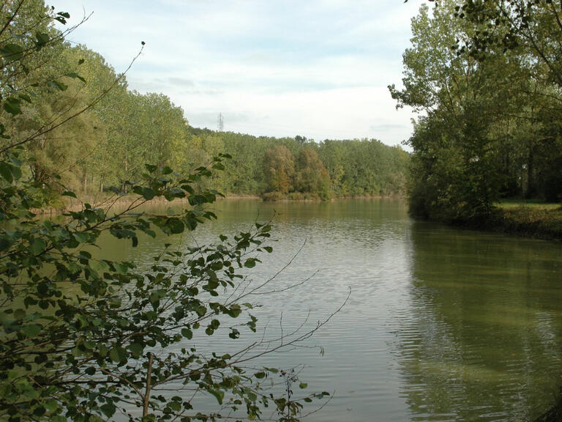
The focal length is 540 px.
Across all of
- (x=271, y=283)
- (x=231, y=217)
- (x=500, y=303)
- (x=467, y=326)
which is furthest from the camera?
(x=231, y=217)

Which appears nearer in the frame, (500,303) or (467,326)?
(467,326)

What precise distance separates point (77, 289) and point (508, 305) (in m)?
8.84

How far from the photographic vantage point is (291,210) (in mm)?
56562

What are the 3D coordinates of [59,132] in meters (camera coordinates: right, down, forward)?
(-11.20, -3.94, 27.30)

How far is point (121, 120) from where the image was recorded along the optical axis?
53.9 metres

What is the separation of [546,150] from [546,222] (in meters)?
3.07

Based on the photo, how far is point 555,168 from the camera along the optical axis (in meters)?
27.3

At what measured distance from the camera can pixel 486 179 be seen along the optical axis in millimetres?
28281

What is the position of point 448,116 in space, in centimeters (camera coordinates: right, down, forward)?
(981, -549, 3150)

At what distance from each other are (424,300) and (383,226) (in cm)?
2188

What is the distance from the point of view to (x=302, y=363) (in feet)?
24.1

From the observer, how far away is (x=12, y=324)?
2367mm

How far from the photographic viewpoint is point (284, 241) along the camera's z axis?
24.0 meters

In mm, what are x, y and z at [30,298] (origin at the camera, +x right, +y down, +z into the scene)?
(-1354, 472, 2914)

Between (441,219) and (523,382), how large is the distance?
95.5ft

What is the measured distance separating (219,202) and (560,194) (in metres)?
49.9

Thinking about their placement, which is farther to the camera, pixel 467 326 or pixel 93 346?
pixel 467 326

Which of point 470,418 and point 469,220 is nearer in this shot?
point 470,418

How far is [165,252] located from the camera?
14.4 ft

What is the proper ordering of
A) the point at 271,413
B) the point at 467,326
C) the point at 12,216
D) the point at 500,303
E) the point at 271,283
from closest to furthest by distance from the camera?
1. the point at 12,216
2. the point at 271,413
3. the point at 467,326
4. the point at 500,303
5. the point at 271,283

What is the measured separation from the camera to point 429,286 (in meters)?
13.3

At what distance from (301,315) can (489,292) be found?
16.7 ft
